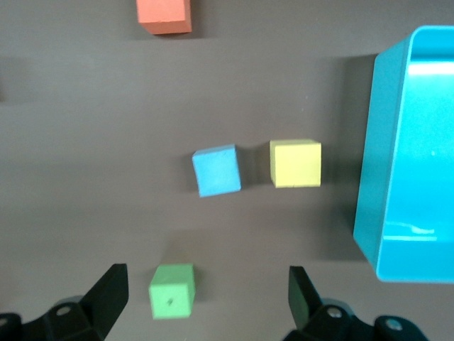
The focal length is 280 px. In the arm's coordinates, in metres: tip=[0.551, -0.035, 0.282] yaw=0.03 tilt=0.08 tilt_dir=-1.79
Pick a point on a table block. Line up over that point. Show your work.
Table block: at (216, 168)
Where the gripper would land: (222, 181)
Offset right in the picture ≈ -0.008 m
Offset up in the picture ≈ 0.018 m
Picture right, in the arm's axes = (cos(yaw), sin(yaw)) = (cos(0.03), sin(0.03)) = (1.000, 0.030)
Picture up, in the arm's axes = (-sin(yaw), cos(yaw)) = (-0.030, 1.000)
Move = offset right × picture right + offset up × picture up = -0.008 × (1.000, 0.030) + 0.018 × (-0.030, 1.000) = (-0.009, 0.018) m
New position = tip + move = (0.551, -0.035) + (-0.009, 0.018) = (0.542, -0.017) m
Distance to move = √((-0.009)² + 0.018²) = 0.02012 m
Lined up to begin with (within 0.02 m)? 0.02012 ≥ 0.02, so no
